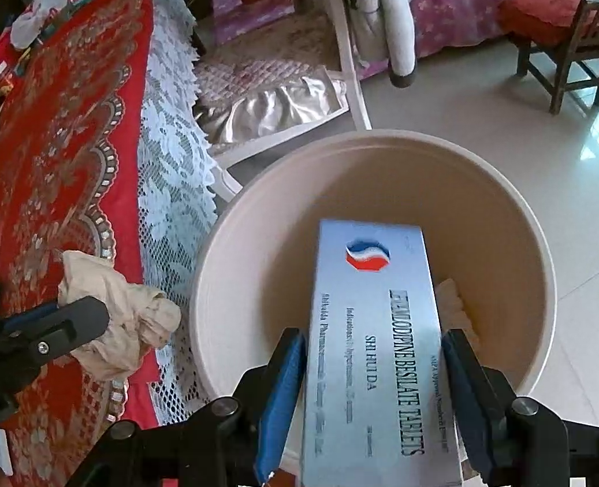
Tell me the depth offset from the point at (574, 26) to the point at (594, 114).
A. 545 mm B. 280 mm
B. 280 mm
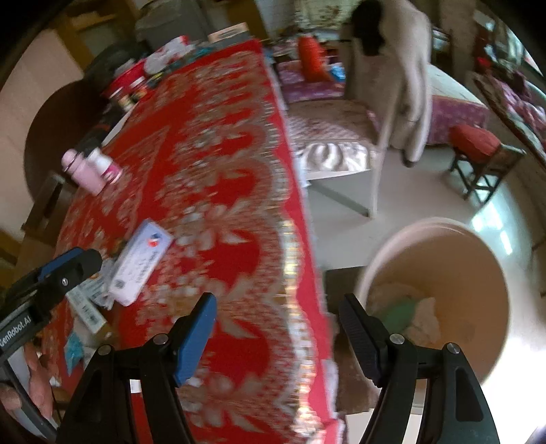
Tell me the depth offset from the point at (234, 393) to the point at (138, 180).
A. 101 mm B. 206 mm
B. 206 mm
